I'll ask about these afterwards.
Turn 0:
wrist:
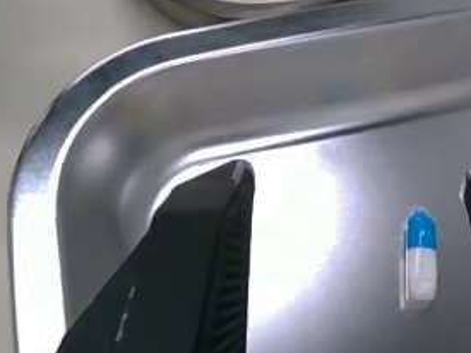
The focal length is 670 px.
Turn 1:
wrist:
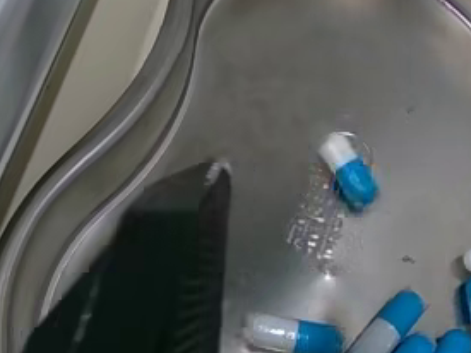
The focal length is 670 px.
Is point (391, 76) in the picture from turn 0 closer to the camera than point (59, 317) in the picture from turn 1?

No.

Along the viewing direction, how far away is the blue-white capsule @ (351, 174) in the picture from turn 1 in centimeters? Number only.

16.8

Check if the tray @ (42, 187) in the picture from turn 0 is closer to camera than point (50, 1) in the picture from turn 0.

Yes.

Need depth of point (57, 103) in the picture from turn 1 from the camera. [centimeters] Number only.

17.1

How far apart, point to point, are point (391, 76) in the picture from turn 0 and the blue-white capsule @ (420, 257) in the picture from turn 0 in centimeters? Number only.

5.5

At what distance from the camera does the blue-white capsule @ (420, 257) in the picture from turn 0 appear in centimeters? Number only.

16.5

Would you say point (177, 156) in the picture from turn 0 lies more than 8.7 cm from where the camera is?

Yes.

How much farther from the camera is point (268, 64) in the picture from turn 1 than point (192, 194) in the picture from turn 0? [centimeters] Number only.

9.3

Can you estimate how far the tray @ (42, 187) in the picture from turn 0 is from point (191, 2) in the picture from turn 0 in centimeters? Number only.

6.4

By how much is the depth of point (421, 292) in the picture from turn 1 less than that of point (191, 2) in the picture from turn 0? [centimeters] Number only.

2.5

